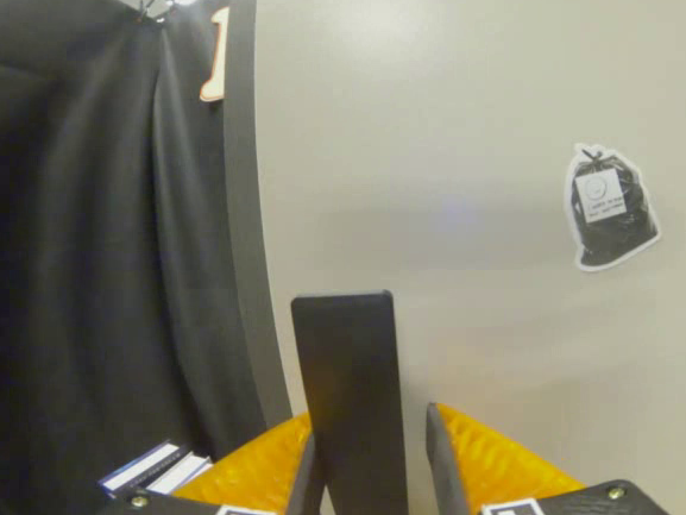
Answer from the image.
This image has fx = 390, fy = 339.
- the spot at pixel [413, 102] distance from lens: 0.15 m
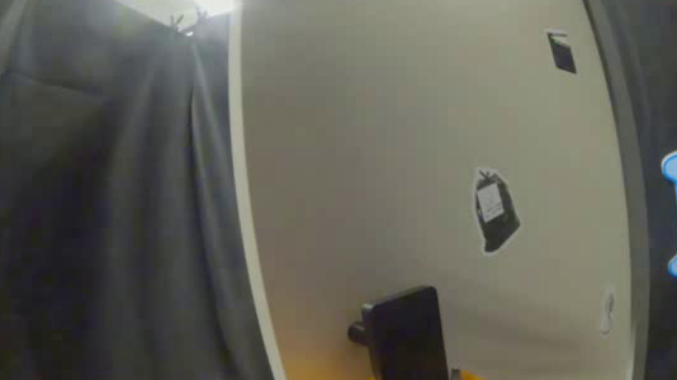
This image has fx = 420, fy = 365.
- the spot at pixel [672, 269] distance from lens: 0.65 m
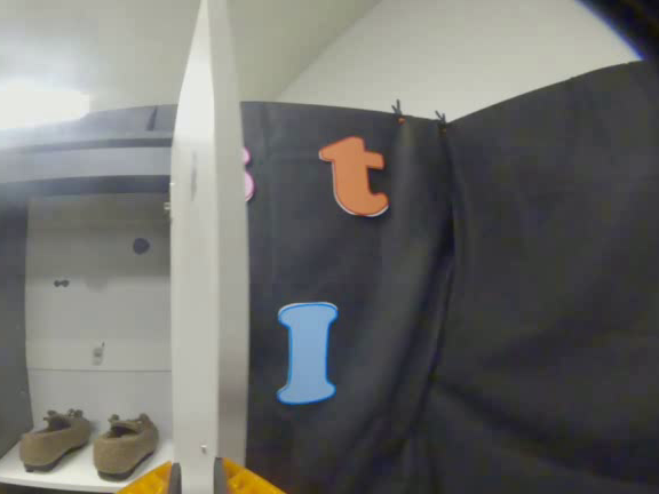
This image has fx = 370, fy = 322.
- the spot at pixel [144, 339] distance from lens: 0.69 m
